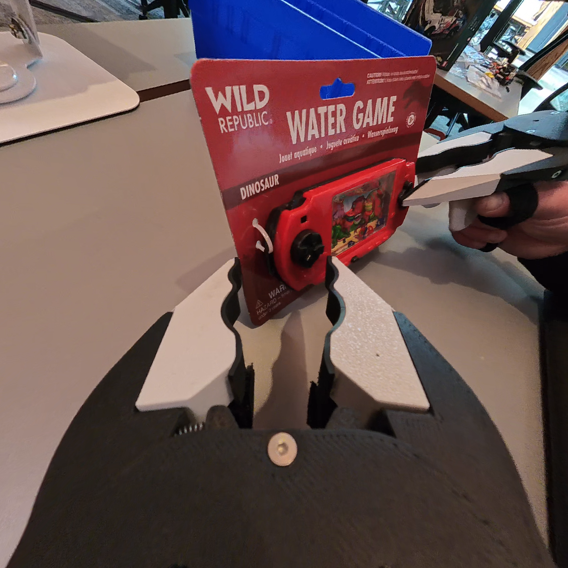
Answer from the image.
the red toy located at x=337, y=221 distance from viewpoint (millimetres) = 160
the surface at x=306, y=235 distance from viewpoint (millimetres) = 137
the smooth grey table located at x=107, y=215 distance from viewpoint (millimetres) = 190
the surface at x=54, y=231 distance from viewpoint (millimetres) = 172
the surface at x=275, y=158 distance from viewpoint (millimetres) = 124
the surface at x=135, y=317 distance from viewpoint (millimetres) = 158
